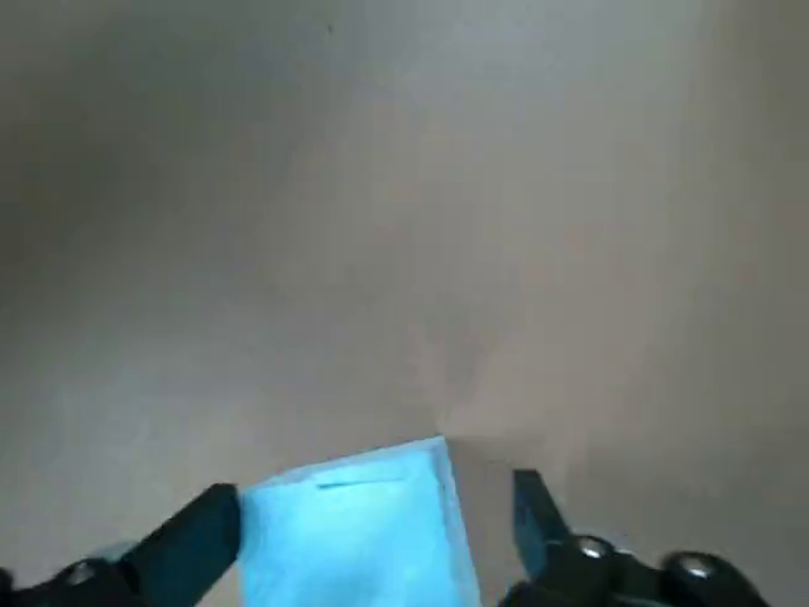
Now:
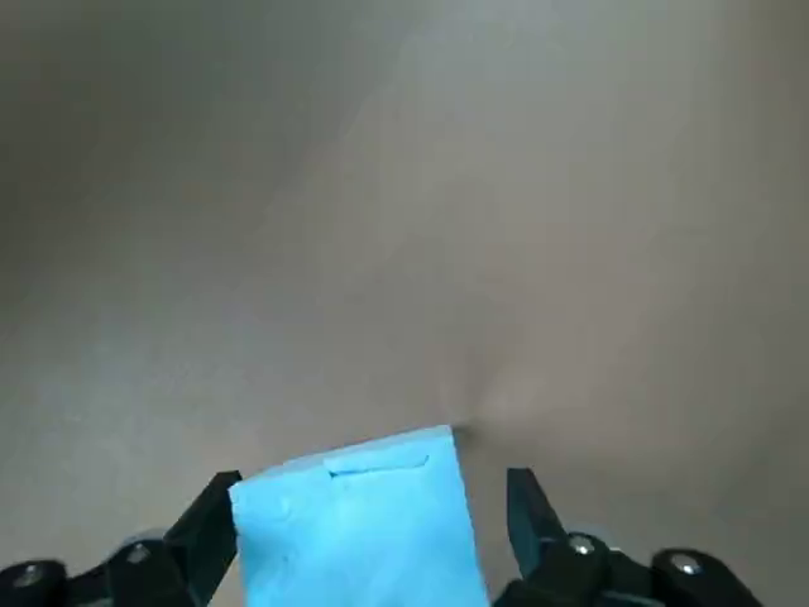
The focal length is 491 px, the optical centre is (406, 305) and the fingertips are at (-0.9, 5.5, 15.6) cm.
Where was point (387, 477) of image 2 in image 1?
[372, 490]
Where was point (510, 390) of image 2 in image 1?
[499, 398]
